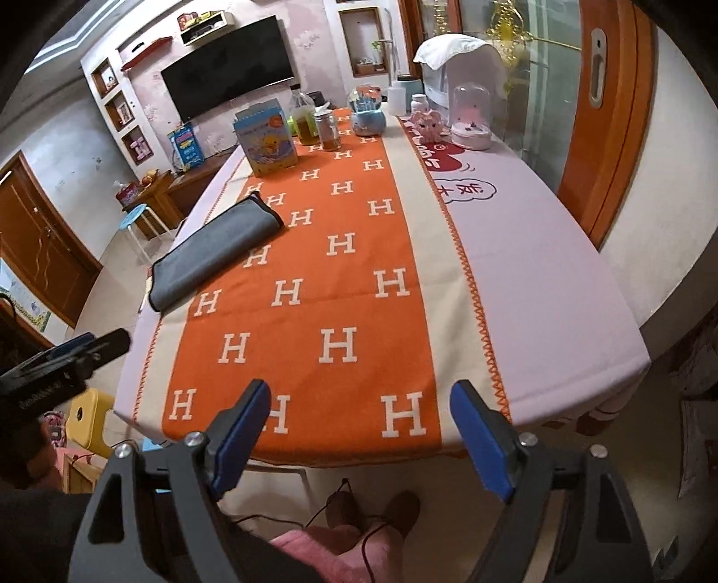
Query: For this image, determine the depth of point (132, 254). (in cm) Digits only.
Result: 211.5
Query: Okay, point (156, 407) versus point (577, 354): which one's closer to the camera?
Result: point (577, 354)
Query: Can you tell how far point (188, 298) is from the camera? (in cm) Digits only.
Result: 42.6
